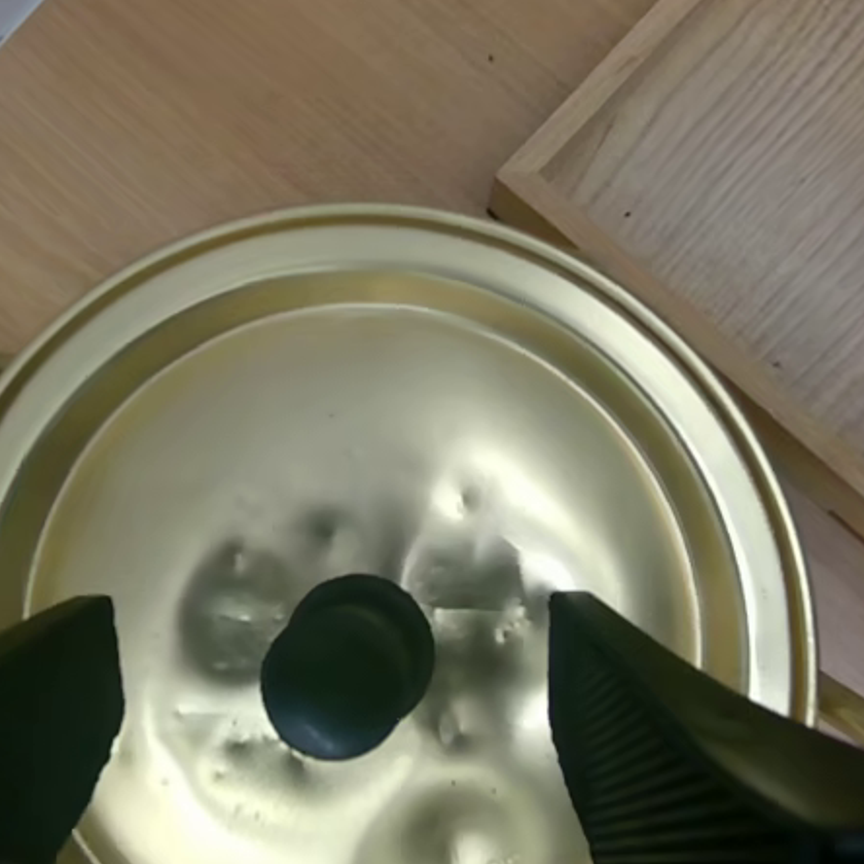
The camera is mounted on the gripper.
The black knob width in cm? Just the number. 2.5
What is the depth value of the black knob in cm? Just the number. 11.4
